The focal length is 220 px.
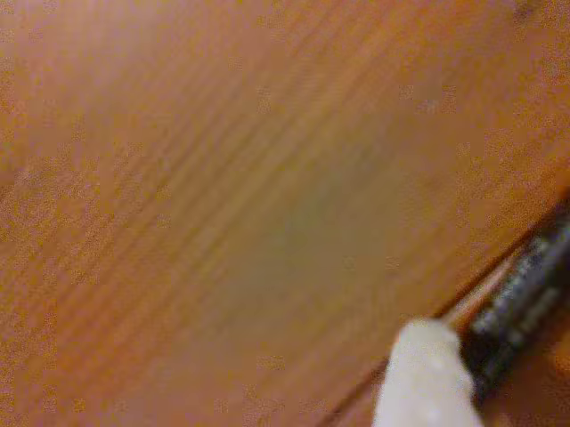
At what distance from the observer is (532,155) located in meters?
0.059

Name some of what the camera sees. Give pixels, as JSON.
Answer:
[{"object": "pen", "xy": [521, 299]}]
